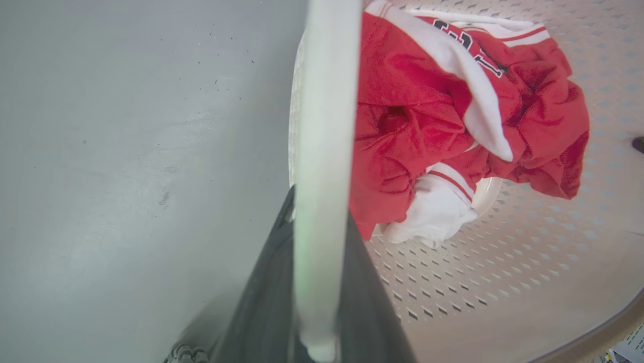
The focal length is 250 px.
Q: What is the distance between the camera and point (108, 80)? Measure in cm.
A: 29.7 centimetres or so.
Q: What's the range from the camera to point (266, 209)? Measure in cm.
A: Looks like 37.1 centimetres.
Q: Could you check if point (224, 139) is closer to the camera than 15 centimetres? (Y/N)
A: N
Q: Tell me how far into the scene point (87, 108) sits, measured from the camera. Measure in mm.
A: That's 296 millimetres.
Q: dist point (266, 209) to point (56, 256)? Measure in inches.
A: ~11.2 inches
